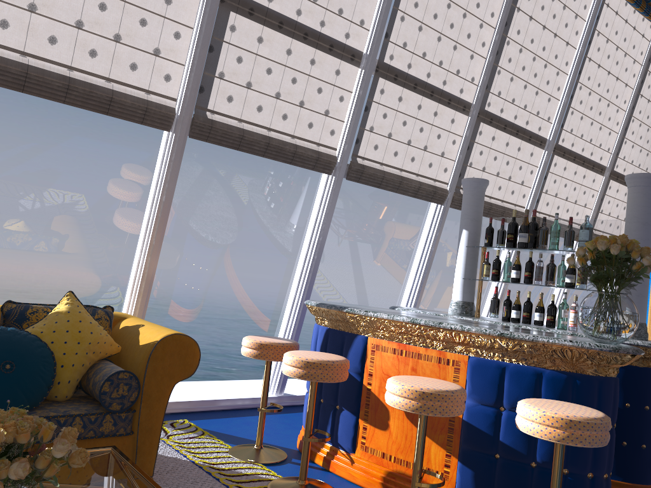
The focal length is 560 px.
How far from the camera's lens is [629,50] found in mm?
7270

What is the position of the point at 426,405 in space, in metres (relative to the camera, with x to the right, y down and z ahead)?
(0.41, 0.71, 2.58)

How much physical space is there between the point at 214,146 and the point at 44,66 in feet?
73.8

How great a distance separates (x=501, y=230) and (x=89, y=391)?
3.11 m

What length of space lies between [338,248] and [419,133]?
70.8ft

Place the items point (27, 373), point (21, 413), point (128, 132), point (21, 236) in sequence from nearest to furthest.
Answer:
point (21, 413), point (27, 373), point (21, 236), point (128, 132)

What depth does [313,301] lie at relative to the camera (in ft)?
13.2

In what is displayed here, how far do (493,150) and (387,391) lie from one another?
417cm

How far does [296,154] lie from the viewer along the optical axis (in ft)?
15.4

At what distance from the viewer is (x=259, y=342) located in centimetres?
368

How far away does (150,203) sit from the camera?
4185 millimetres

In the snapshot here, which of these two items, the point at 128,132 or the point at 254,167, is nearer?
the point at 128,132

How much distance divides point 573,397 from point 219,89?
3.14 meters

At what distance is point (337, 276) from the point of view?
27.0 meters

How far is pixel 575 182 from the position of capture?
24.2ft

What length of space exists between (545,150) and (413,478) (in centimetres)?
515

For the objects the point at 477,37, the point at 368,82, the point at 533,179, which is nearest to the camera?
the point at 368,82

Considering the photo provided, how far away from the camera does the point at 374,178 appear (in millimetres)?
5283

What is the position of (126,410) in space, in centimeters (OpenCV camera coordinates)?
(-110, 83, 293)

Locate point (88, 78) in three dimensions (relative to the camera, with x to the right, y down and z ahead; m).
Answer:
(-1.61, -1.11, 3.64)

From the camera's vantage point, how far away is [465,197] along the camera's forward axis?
4666mm

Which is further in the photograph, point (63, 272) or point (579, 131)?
point (63, 272)

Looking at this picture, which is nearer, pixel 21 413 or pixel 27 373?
pixel 21 413
